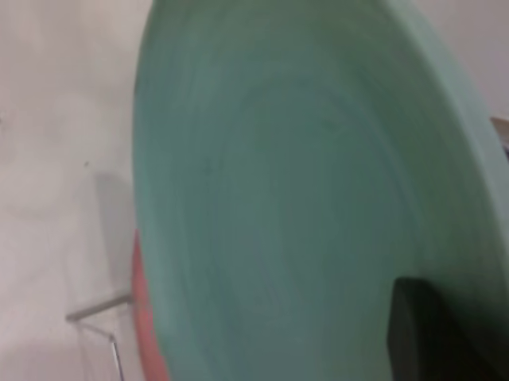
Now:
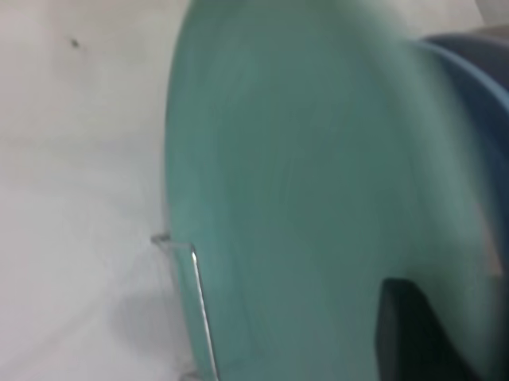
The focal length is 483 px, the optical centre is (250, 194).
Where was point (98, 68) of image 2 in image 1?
[17, 141]
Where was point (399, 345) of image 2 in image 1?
on the gripper
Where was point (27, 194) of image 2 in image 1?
out of view
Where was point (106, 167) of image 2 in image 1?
[18, 233]
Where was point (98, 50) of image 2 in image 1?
[19, 124]
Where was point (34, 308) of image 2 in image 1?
out of view
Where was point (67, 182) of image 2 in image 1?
out of view
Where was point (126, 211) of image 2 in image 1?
[34, 275]
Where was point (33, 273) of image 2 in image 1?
out of view
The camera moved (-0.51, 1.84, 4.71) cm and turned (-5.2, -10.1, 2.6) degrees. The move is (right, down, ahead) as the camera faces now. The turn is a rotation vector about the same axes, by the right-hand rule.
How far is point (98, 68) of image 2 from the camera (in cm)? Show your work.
Match in image 1: (17, 141)
Lens distortion: small
Corrected for the turn = (17, 141) rotated by (5.2, 10.1, -2.6) degrees = (110, 109)
Disparity in y = 109 − 68 = 41 px
Pixels from centre = 109 − 194 = -85 px
Depth = (focal length × move down − pixels from centre × move ahead) / disparity = (483 × 1.84 − (-85) × 4.71) / 41 = (888.72 − (-400.35)) / 41 = 1289.07 / 41 = 31.4 cm
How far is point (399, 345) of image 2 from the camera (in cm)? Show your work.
Match in image 1: it moves with the camera, so can't triangulate
Depth ≈ 9.5 cm
